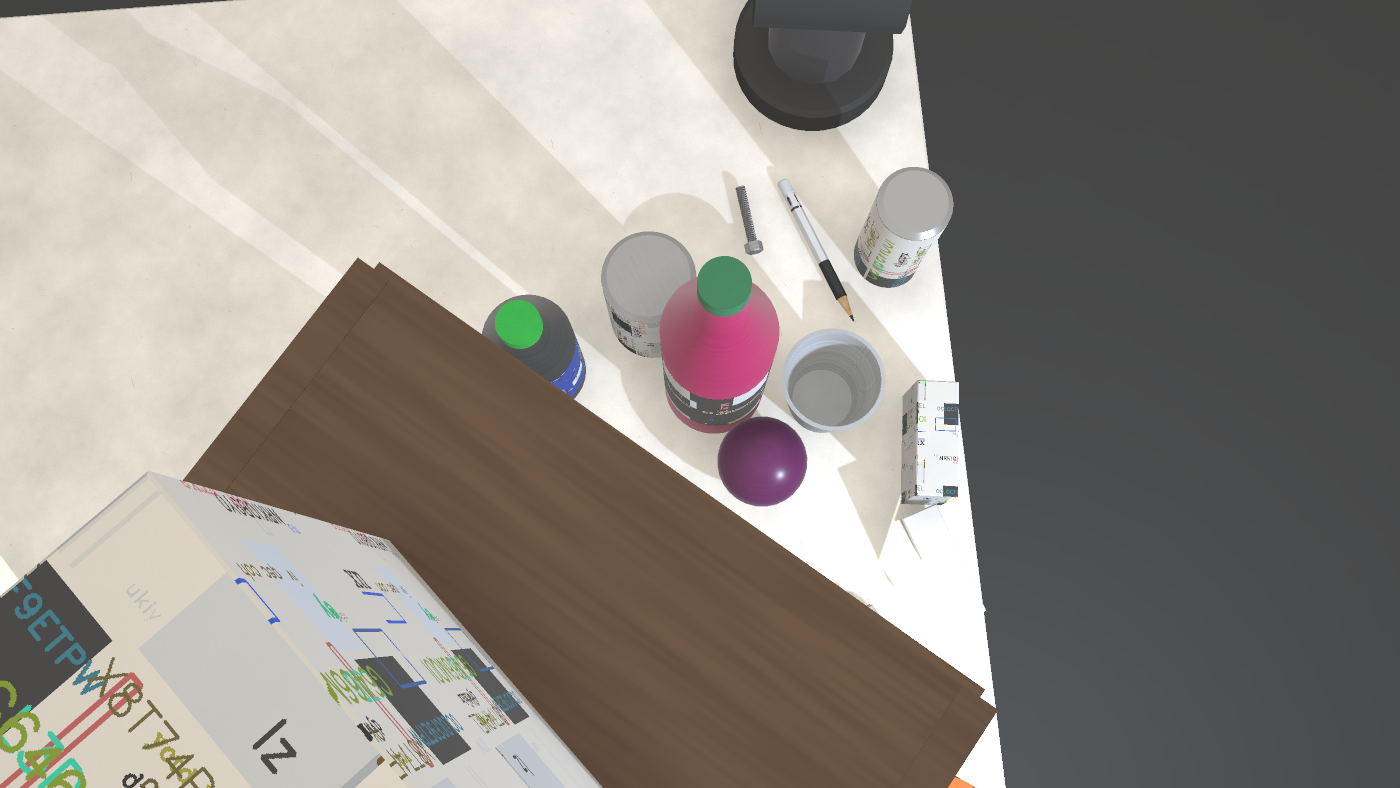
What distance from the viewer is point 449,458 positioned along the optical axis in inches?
19.37

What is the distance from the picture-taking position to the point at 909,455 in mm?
945

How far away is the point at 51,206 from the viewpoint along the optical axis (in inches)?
39.89

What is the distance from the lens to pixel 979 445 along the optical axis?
1.78 metres

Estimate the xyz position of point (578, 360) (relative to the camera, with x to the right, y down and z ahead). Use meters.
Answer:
(-0.088, -0.024, 0.929)

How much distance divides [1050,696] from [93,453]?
125.0cm

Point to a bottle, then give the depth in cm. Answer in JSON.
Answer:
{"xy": [717, 346], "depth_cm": 76.4}

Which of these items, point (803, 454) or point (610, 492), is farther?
point (803, 454)

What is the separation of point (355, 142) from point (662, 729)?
69.1 centimetres

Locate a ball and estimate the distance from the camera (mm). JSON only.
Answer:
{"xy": [762, 461], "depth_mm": 915}

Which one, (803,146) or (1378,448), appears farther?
(1378,448)

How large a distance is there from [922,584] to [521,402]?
540 millimetres

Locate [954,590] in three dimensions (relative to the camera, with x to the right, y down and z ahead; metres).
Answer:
(0.184, 0.142, 0.926)

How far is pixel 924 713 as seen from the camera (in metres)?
0.48

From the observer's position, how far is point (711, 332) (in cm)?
75.0

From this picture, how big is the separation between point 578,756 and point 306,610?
0.666 ft

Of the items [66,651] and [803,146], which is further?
[803,146]

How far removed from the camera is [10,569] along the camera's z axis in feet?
3.16

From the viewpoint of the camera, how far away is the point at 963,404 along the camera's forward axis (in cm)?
179.4
